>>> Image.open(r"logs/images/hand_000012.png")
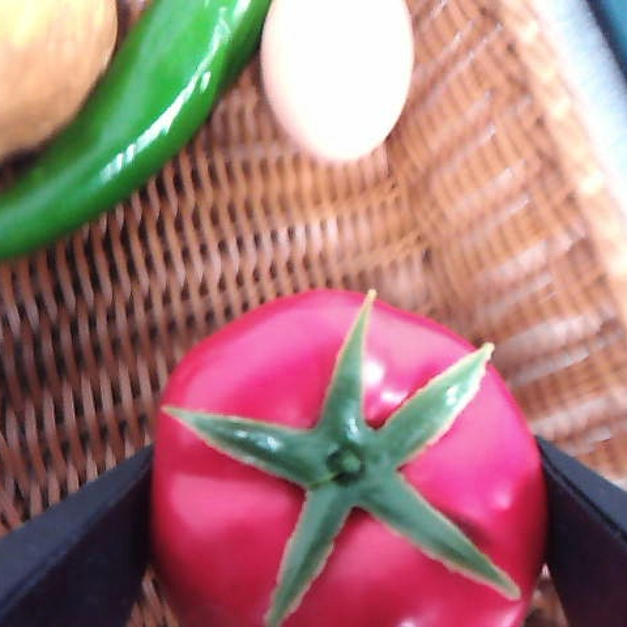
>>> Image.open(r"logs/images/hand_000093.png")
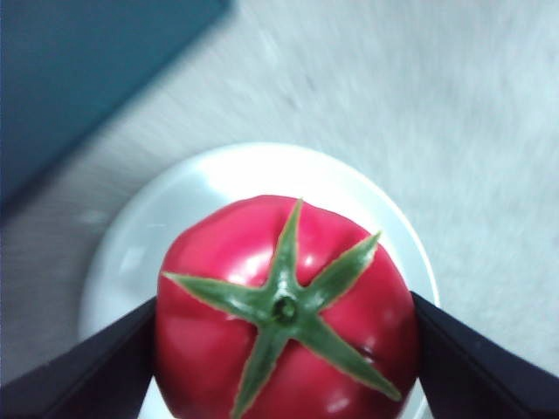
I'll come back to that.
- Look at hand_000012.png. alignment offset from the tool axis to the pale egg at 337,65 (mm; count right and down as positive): -4, -78
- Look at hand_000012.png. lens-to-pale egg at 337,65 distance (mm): 162
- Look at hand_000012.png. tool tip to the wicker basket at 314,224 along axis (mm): 82
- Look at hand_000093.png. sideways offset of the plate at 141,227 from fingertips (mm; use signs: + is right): -81
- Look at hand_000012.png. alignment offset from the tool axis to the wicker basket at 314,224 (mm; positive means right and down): -12, -32
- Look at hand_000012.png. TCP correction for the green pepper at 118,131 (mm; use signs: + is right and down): -64, -61
